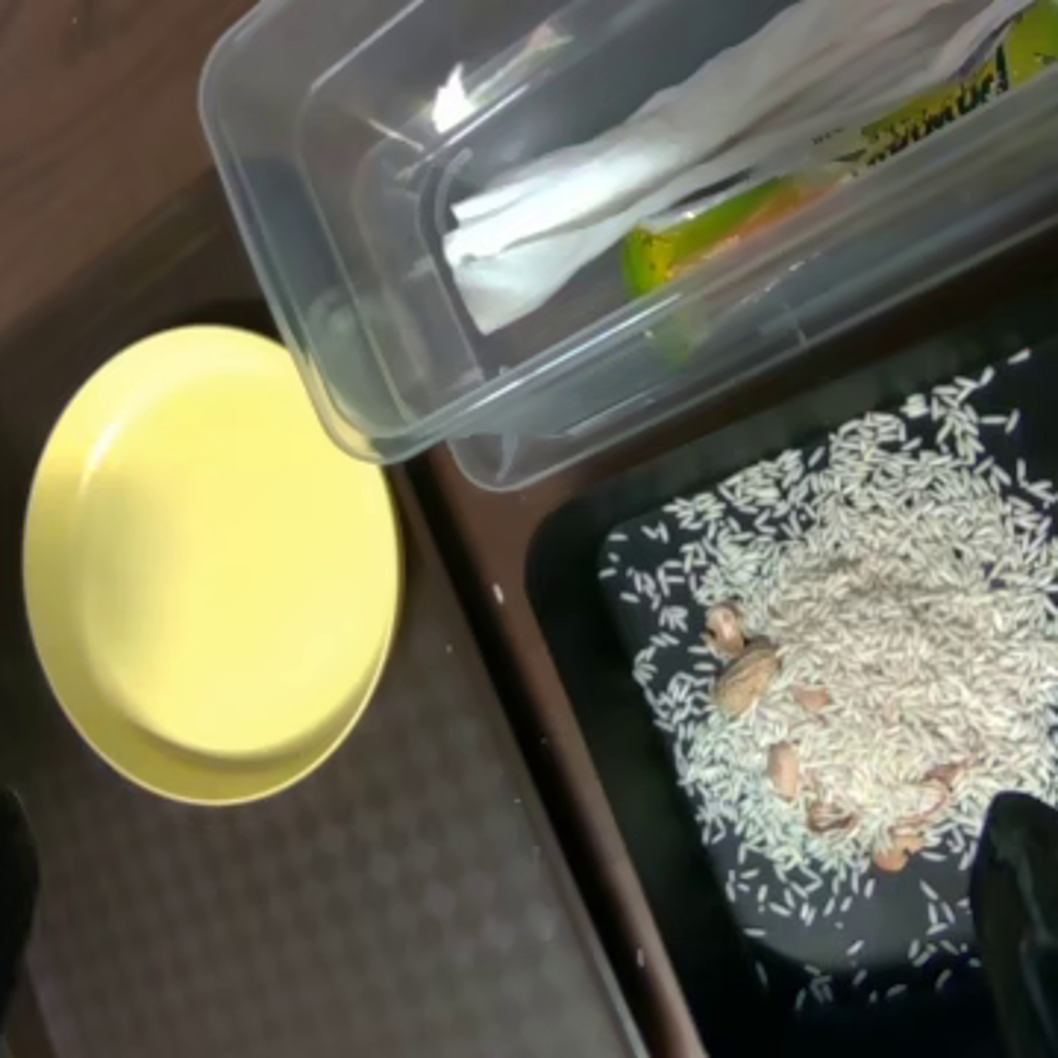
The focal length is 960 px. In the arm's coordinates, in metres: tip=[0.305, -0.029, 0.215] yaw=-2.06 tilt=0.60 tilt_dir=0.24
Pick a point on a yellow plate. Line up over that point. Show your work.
Yellow plate: pixel (210, 533)
Spot straight below the gripper: (789, 642)
Error right in the picture ≈ -0.225 m
Error up in the picture ≈ 0.033 m
Picture right, in the arm's axes = (cos(yaw), sin(yaw)) = (cos(-2.06), sin(-2.06)) = (-0.470, -0.883)
Picture up, in the arm's axes = (-sin(yaw), cos(yaw)) = (0.883, -0.470)
Move = error right × picture right + error up × picture up = -0.225 × (-0.470, -0.883) + 0.033 × (0.883, -0.470) = (0.135, 0.183) m
Goal = tip + move = (0.305, -0.029) + (0.135, 0.183) = (0.440, 0.154) m
Length of the move = √(0.135² + 0.183²) = 0.227 m
Already lined up (within 0.02 m)? 0.227 ≥ 0.02, so no
